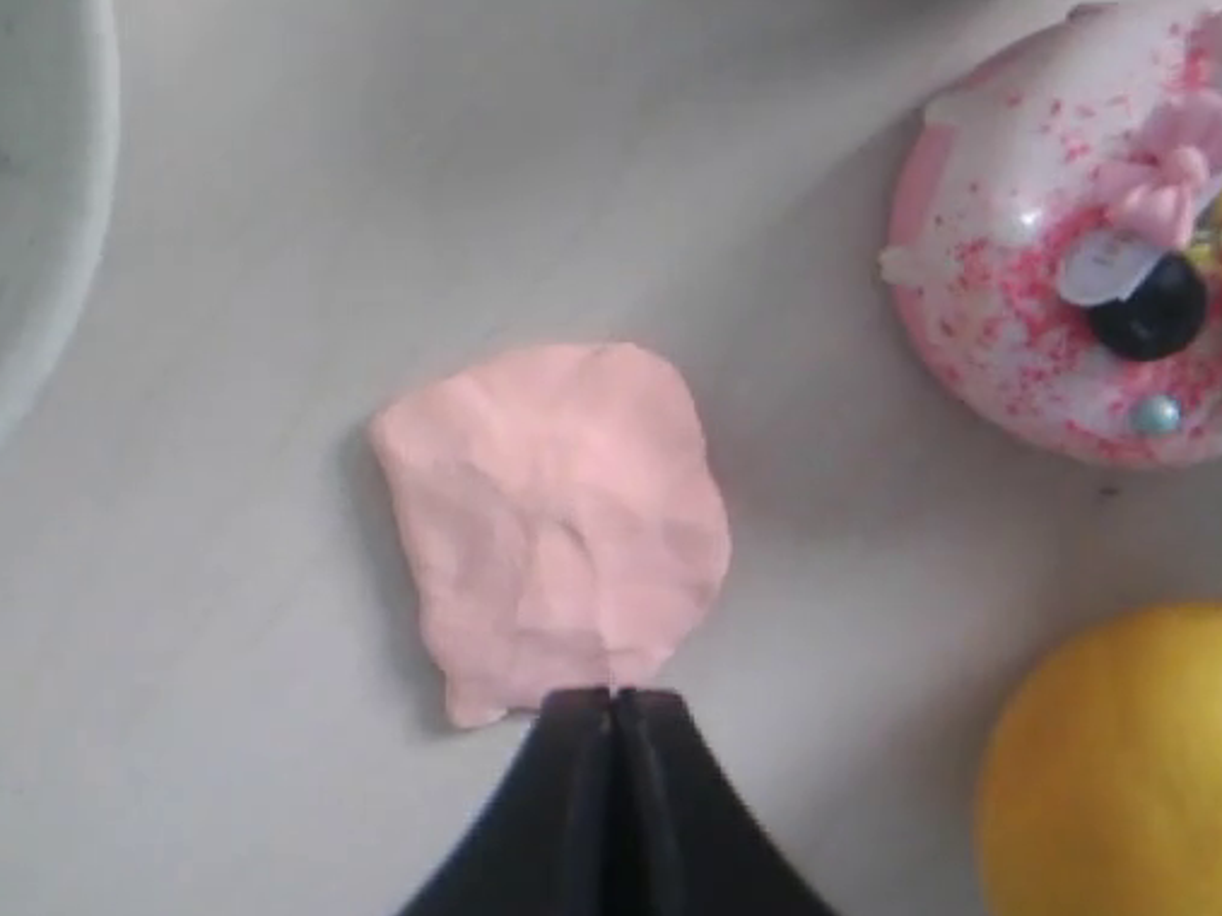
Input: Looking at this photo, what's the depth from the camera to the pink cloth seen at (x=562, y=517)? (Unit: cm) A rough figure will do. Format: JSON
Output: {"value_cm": 19}
